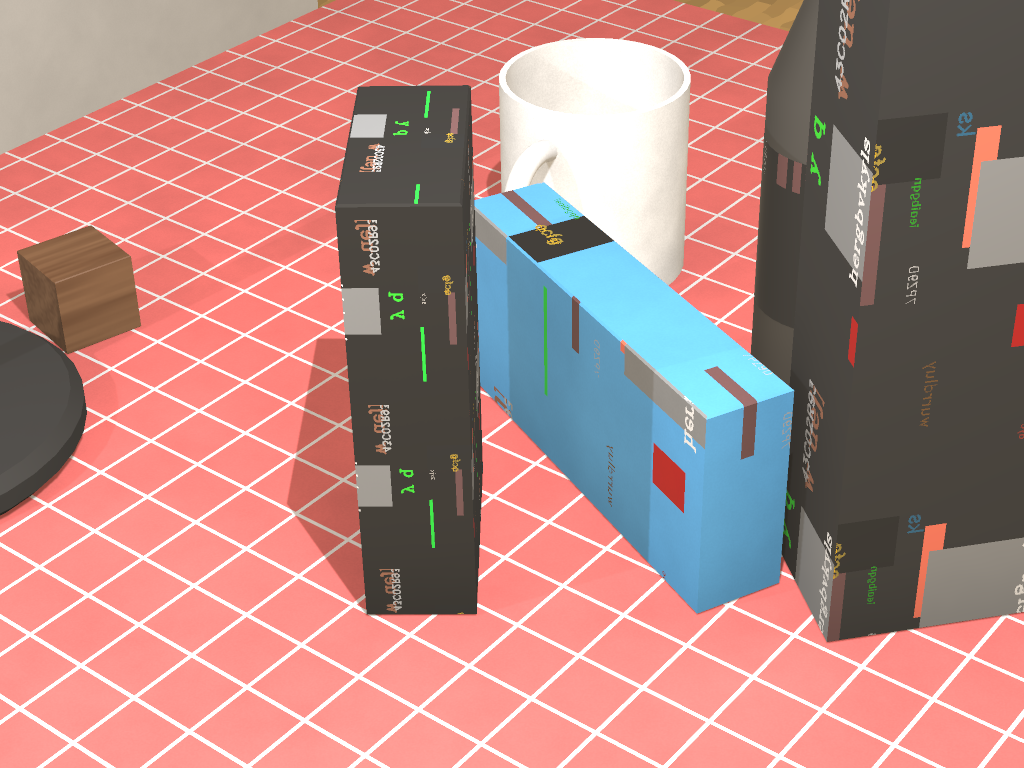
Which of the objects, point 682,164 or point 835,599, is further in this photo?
point 682,164

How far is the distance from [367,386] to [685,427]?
0.112 meters

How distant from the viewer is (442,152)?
0.629m

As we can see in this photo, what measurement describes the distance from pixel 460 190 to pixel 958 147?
0.511 feet

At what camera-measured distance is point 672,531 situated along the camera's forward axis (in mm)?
689

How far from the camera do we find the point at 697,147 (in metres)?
1.006

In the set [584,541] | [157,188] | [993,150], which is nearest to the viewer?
[993,150]

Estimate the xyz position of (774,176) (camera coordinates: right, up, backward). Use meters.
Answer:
(0.104, 0.083, -0.752)

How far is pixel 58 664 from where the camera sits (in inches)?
26.53

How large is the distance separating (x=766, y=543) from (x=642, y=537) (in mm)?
50

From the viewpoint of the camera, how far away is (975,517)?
65.7 cm

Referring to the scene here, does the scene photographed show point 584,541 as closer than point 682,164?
Yes

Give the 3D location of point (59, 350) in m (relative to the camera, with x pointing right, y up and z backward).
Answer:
(-0.197, 0.015, -0.821)

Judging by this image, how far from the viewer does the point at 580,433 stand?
0.738m

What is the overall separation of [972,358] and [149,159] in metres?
0.529

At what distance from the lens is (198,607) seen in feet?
2.292

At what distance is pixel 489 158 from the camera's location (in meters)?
1.000
